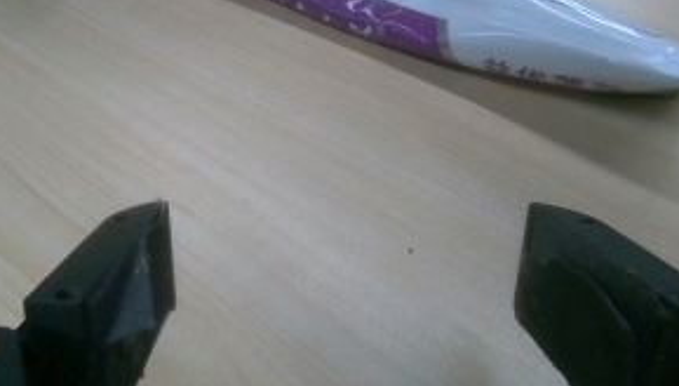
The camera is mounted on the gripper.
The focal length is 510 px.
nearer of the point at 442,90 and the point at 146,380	The point at 146,380
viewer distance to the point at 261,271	14.1 cm
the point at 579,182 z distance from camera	15.4 cm
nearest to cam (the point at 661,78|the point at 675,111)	The point at 661,78
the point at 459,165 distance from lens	15.8 cm
